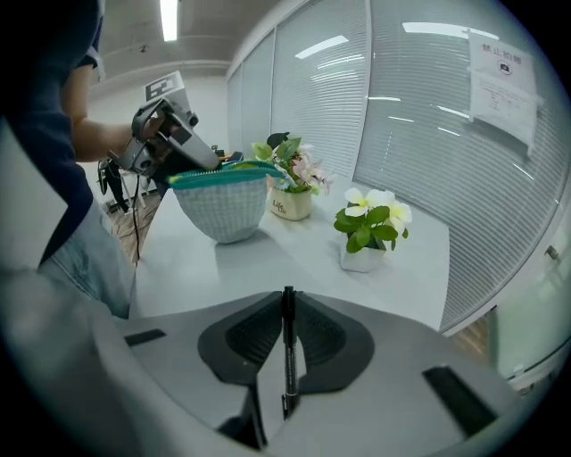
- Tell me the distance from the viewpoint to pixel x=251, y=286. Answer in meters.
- Around 0.205 m.
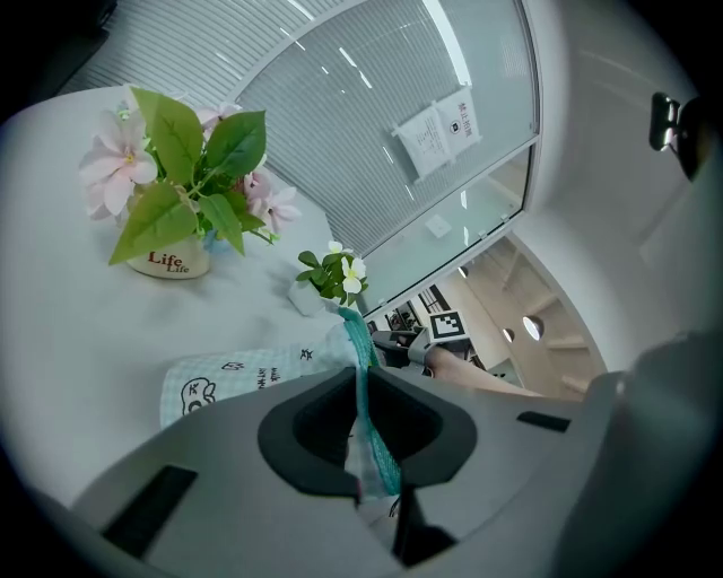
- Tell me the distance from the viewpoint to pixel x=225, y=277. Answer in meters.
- Around 0.217 m.
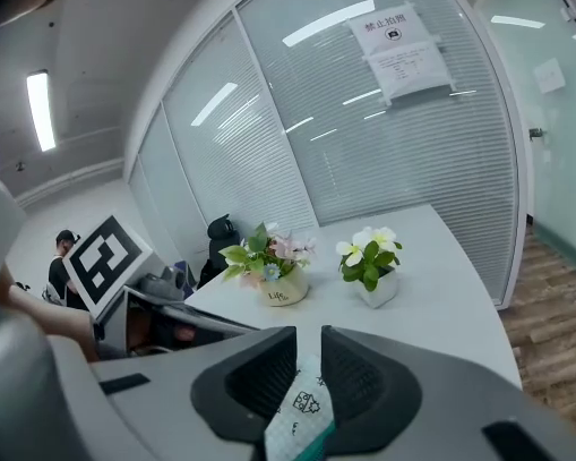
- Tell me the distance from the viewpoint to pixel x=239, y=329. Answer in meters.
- Around 0.126 m.
